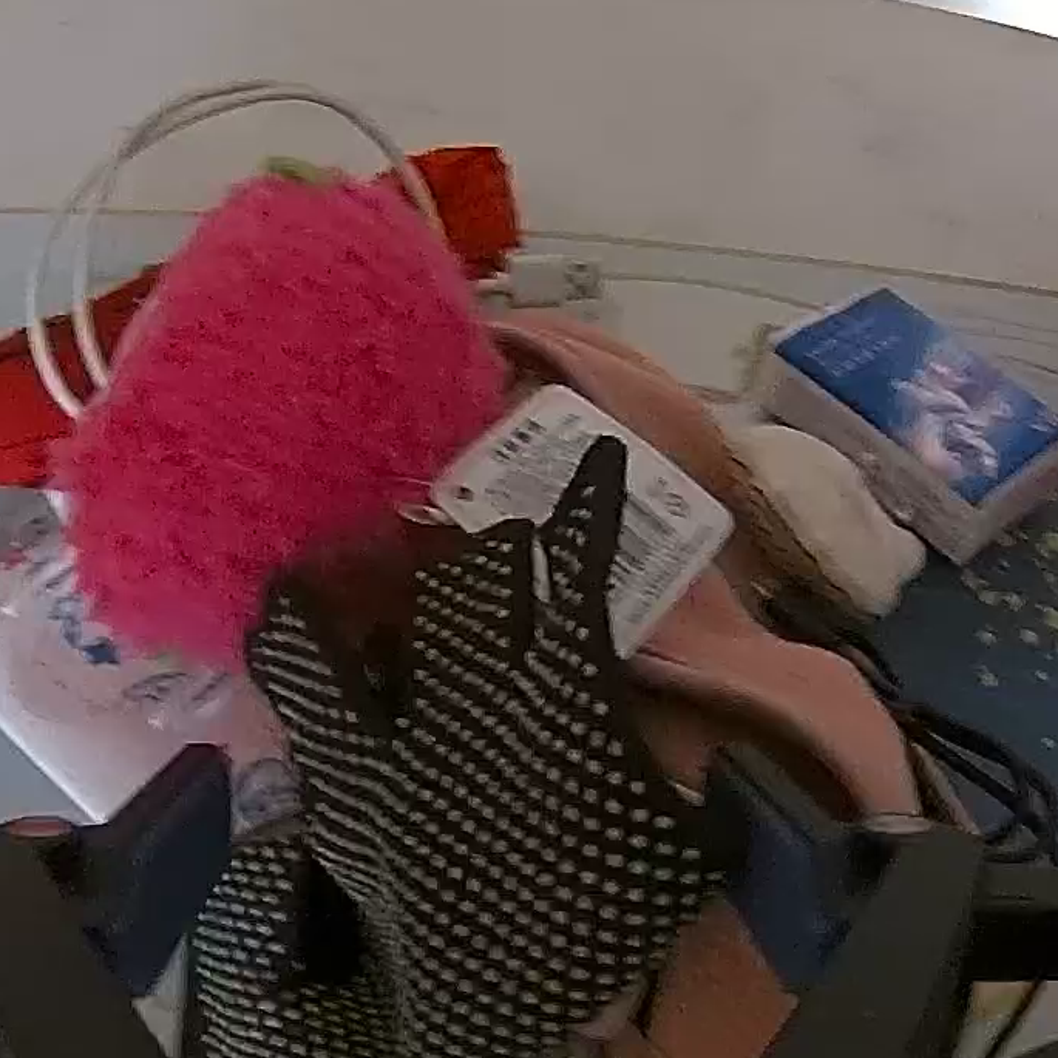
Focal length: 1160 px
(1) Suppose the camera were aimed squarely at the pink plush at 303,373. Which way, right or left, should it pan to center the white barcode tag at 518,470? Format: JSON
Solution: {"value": "right"}
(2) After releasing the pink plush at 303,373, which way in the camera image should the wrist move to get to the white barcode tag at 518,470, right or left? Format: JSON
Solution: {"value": "right"}
